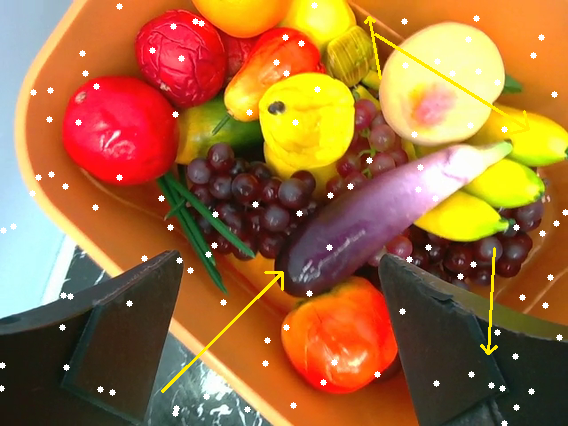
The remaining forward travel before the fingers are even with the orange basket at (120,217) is 82 mm.
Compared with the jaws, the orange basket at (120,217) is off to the left.
